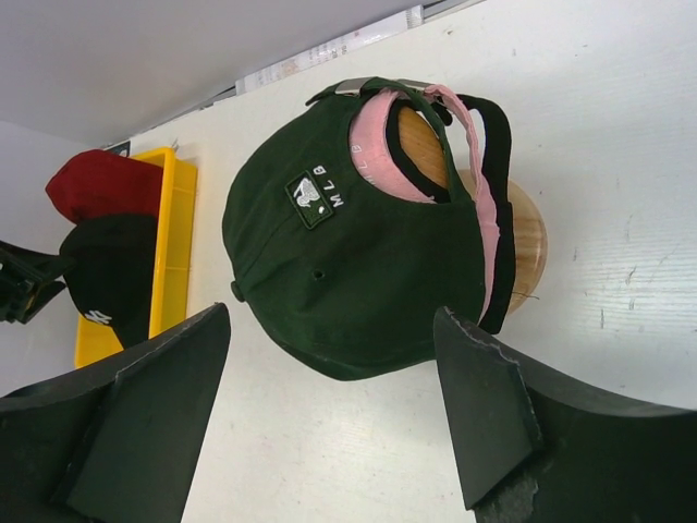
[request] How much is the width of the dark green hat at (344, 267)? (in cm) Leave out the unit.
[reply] 14.0
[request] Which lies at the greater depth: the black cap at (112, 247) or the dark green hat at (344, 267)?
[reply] black cap
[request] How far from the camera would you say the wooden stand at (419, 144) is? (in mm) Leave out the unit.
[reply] 229
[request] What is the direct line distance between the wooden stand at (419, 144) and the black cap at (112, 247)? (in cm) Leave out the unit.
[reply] 56.9
